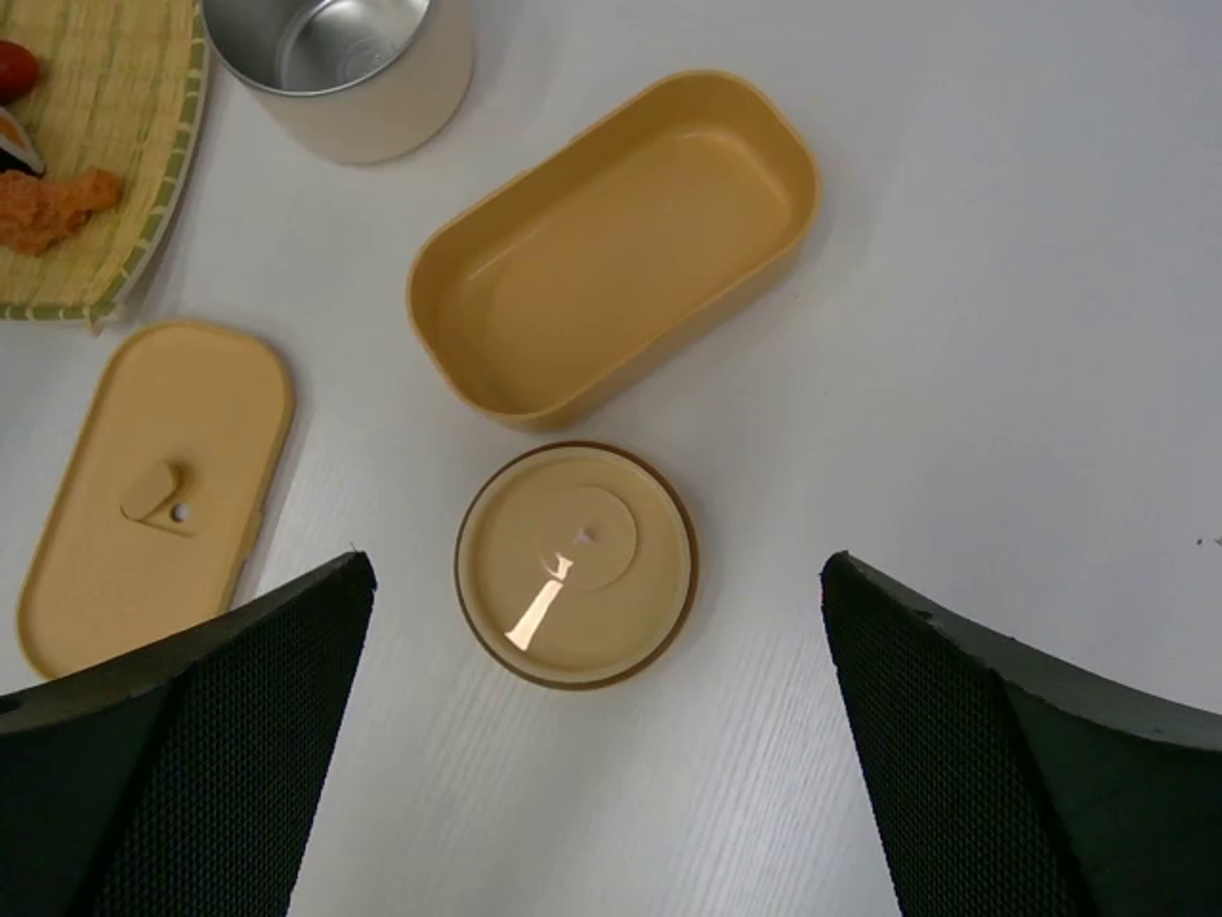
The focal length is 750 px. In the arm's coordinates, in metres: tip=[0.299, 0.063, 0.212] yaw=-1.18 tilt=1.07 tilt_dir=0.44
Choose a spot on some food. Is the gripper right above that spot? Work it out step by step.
Food: at (41, 211)
Where the gripper would land: (634, 592)
Error right in the picture ≈ -0.299 m
Error up in the picture ≈ 0.188 m
Picture right, in the arm's axes = (cos(yaw), sin(yaw)) = (cos(-1.18), sin(-1.18)) = (0.381, -0.925)
Picture up, in the arm's axes = (-sin(yaw), cos(yaw)) = (0.925, 0.381)
Move = error right * picture right + error up * picture up = -0.299 * (0.381, -0.925) + 0.188 * (0.925, 0.381) = (0.060, 0.348) m
Target = tip + move = (0.299, 0.063) + (0.060, 0.348) = (0.359, 0.411) m
Distance to move = sqrt(0.060^2 + 0.348^2) = 0.353 m
Lined up (within 0.02 m)? 0.353 >= 0.02, so no
